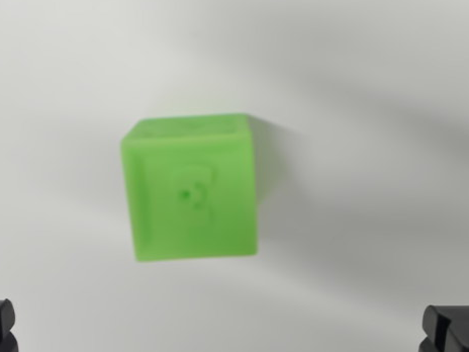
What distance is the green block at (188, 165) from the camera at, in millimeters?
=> About 206 mm.
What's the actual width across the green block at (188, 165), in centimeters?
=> About 5.1 cm.
